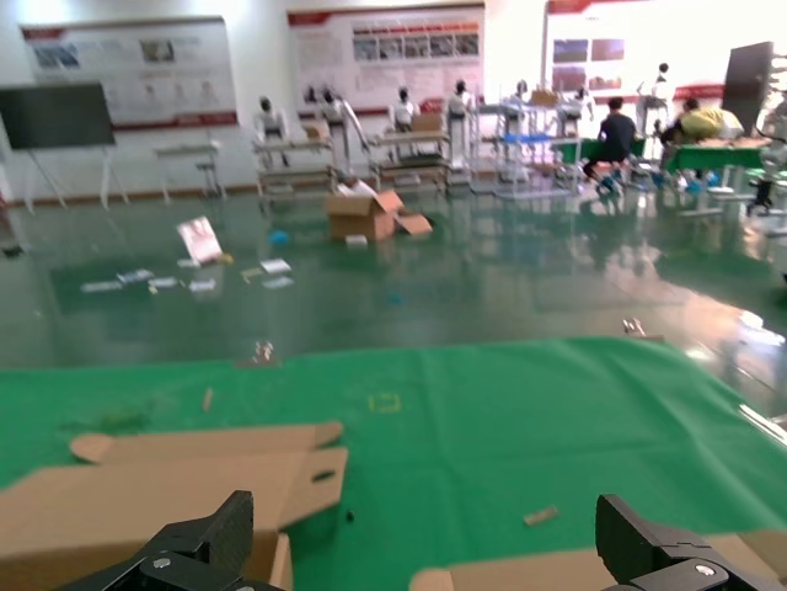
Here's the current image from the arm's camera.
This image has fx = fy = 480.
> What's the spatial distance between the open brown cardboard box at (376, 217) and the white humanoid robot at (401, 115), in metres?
3.011 metres
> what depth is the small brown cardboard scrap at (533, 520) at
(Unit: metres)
0.425 metres
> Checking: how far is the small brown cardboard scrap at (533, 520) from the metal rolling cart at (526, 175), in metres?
6.732 metres
